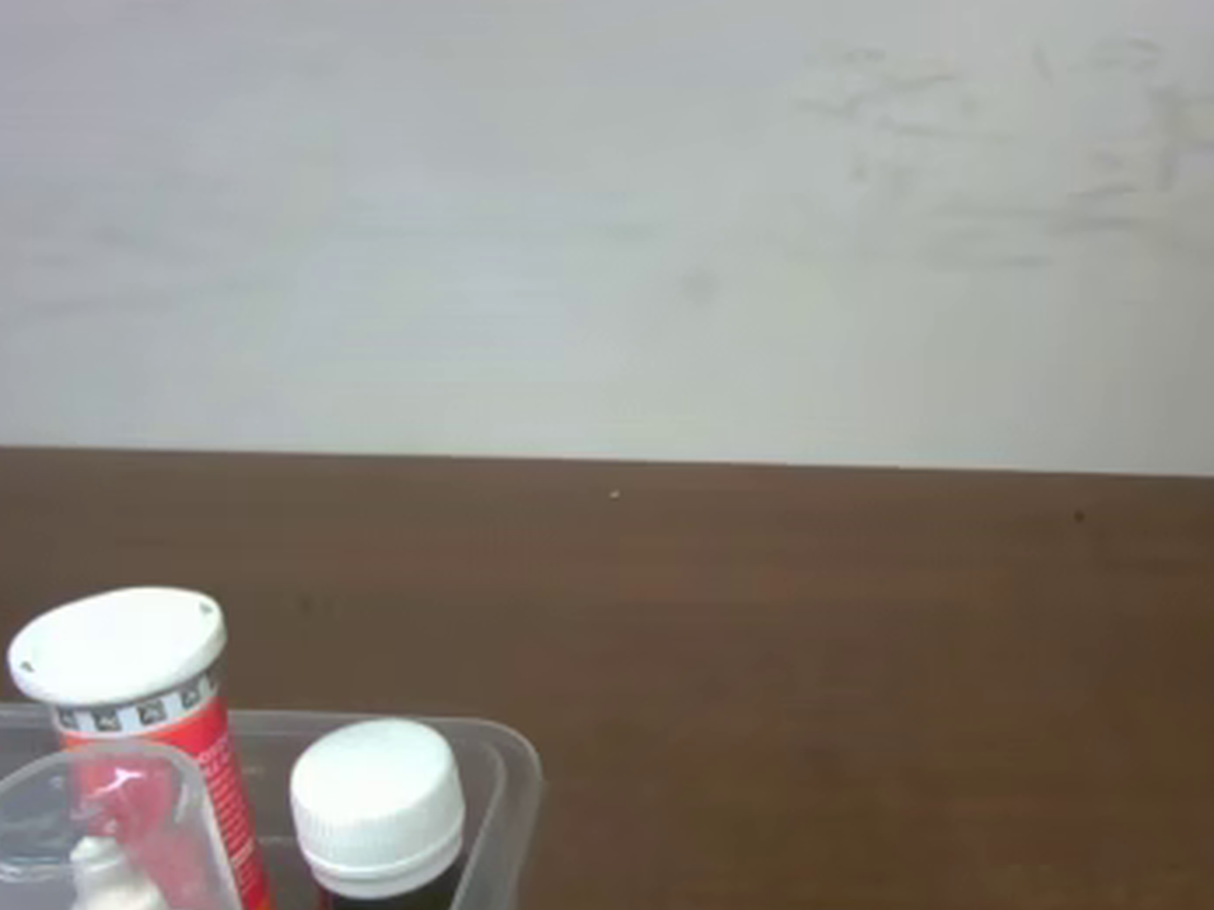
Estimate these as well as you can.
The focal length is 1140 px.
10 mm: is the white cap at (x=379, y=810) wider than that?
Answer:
Yes.
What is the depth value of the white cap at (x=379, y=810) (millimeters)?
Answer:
202 mm.
